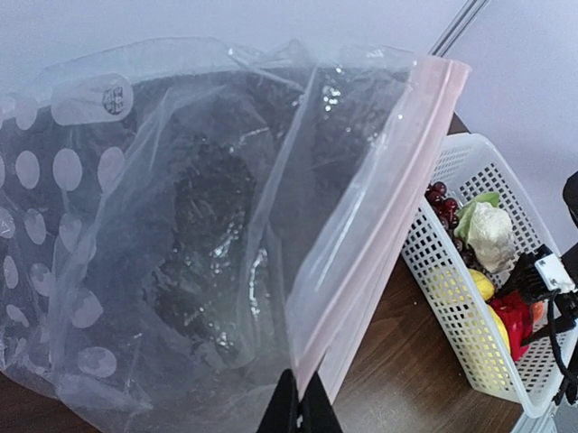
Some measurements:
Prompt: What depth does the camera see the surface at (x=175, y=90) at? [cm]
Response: 33.9cm.

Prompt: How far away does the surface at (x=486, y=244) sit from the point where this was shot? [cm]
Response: 34.5cm.

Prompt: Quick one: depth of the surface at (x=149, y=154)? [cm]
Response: 29.9cm.

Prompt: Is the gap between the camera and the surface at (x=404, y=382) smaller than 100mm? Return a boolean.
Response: False

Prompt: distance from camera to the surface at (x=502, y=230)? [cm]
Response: 34.4cm.

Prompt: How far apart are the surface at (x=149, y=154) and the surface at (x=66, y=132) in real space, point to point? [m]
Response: 0.108m.

